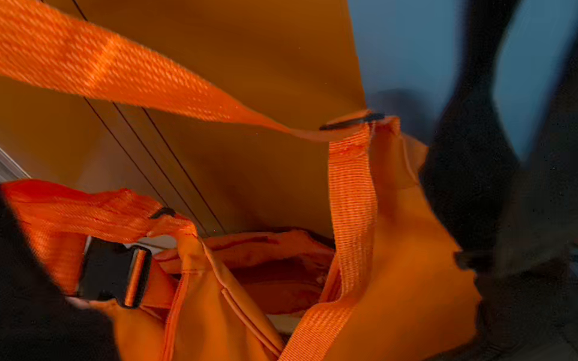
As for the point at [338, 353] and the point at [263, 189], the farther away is the point at [263, 189].
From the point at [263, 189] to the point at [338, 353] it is 17.5cm.
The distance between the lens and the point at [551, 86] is 26.8cm.
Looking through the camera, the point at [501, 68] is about 26.5cm away.
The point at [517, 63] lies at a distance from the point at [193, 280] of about 23.0cm.
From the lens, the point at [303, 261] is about 45.2cm away.
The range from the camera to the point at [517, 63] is 26.2cm.
